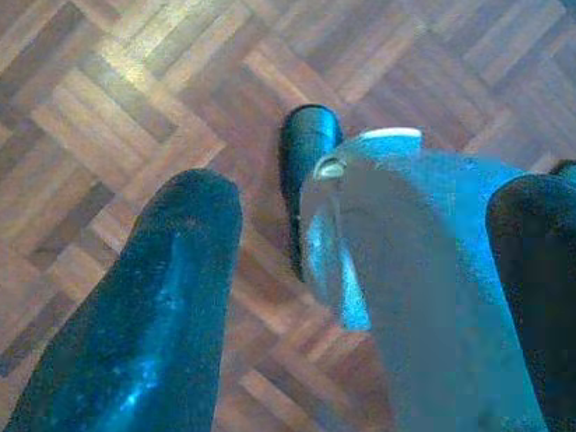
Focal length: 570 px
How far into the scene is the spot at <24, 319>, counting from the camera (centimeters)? 68.1cm
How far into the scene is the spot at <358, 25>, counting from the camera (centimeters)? 61.3cm
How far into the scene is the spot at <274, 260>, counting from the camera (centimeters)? 66.5cm
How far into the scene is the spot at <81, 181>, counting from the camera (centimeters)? 64.8cm
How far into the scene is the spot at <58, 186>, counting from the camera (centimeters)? 64.8cm
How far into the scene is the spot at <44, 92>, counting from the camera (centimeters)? 62.8cm
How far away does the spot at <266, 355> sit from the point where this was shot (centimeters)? 69.4cm
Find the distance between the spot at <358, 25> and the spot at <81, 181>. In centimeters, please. 35.7cm
